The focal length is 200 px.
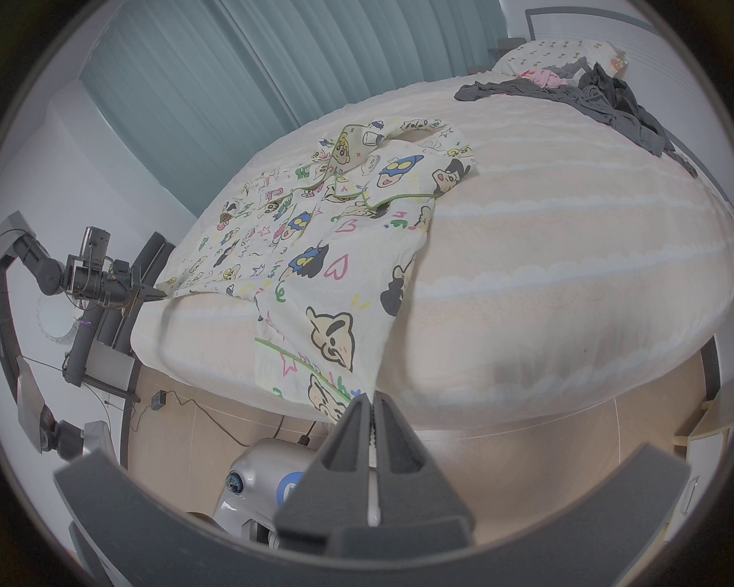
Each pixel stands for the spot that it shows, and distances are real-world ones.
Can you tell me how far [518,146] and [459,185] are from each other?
14.0cm

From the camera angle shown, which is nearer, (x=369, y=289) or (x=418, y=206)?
(x=369, y=289)

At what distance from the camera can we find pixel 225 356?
0.191m

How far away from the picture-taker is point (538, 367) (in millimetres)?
88

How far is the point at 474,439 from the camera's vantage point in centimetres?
37.3

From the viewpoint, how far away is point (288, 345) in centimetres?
14.3

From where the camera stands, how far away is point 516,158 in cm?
17.8

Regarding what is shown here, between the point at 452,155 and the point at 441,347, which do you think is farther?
the point at 452,155

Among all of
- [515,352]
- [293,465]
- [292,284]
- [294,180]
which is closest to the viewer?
[515,352]

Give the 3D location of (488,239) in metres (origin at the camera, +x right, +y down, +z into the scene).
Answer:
(0.098, -0.043, 0.140)

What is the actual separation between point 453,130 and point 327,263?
0.287 metres

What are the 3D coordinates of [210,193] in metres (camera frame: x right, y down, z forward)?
(-1.649, -1.058, 1.606)

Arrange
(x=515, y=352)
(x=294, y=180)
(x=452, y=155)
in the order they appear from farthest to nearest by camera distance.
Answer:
(x=294, y=180) > (x=452, y=155) > (x=515, y=352)

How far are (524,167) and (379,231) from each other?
0.667 ft

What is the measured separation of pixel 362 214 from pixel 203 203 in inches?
99.39

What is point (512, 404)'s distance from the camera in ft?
0.329

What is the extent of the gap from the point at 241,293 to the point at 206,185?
89.73 inches

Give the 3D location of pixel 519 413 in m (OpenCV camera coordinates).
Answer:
(0.109, 0.085, 0.105)

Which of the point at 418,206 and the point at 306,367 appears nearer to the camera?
the point at 306,367

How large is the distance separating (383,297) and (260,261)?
18.2 cm

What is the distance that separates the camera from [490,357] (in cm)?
10.1

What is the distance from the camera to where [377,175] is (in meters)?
0.202

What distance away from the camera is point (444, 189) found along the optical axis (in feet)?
0.594
